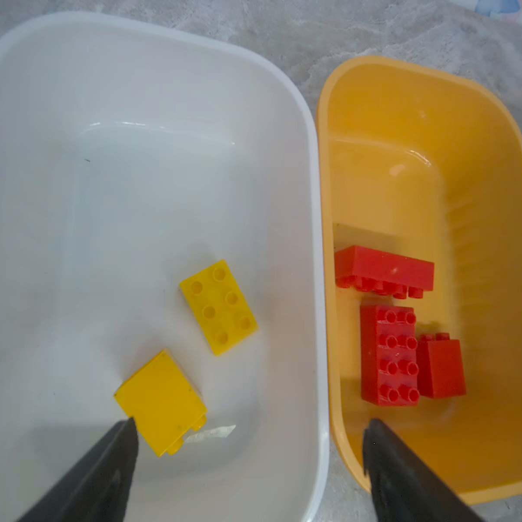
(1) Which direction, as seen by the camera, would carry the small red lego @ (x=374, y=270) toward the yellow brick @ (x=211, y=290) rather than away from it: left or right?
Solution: left
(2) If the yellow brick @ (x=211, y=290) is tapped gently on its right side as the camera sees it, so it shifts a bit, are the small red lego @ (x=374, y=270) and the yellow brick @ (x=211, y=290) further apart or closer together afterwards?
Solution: further apart
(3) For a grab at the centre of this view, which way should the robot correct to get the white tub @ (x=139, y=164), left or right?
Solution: left
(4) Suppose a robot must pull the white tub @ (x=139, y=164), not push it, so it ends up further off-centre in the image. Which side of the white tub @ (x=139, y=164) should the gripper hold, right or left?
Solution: left
